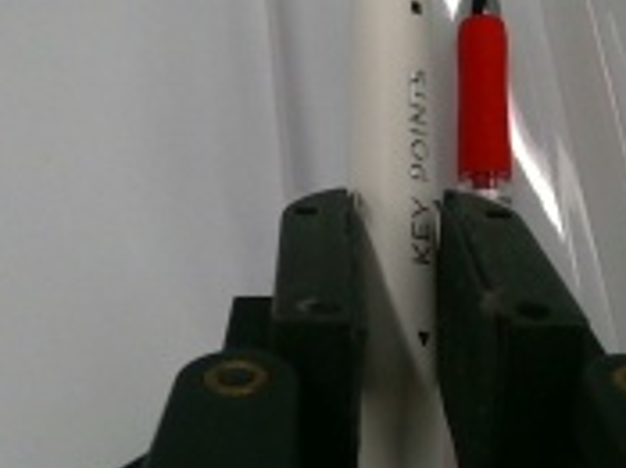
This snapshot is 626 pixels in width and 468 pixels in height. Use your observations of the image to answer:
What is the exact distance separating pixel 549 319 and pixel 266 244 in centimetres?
10.3

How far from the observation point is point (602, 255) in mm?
174

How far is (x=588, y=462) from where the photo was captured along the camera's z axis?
0.219 feet

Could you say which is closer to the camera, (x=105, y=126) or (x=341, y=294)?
(x=341, y=294)

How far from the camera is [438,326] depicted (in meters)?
0.097

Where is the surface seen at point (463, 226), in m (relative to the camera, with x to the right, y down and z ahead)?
(0.018, -0.001, 0.092)

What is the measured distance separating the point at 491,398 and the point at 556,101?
125 mm

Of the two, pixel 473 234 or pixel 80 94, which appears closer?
pixel 473 234

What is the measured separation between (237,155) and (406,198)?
8.3 cm

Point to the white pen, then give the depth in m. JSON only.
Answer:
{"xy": [391, 105], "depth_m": 0.098}

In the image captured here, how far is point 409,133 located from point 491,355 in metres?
0.034

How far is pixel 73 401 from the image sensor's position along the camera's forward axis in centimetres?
15.9

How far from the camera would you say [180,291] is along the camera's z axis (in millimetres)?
166

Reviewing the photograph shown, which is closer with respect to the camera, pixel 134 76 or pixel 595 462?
pixel 595 462

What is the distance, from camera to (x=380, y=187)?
0.322 ft

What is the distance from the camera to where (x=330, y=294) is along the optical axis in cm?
7.7

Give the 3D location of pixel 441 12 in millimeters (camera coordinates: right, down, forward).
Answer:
(32, -54, 187)

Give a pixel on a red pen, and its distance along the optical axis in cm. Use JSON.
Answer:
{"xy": [484, 98], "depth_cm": 17.0}

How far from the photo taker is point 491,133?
6.60 inches
